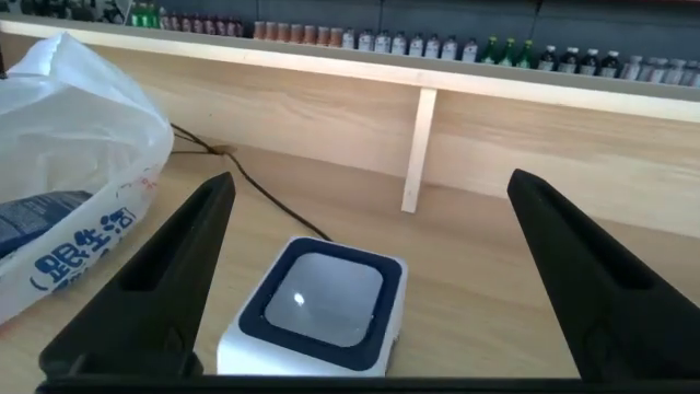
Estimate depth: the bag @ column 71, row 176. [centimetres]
36.0 centimetres
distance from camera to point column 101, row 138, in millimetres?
343 millimetres
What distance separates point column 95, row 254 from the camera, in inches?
12.1 inches
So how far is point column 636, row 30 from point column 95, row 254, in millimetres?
2072 millimetres
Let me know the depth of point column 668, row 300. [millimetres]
73 millimetres
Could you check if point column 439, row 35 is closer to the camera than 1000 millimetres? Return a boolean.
false
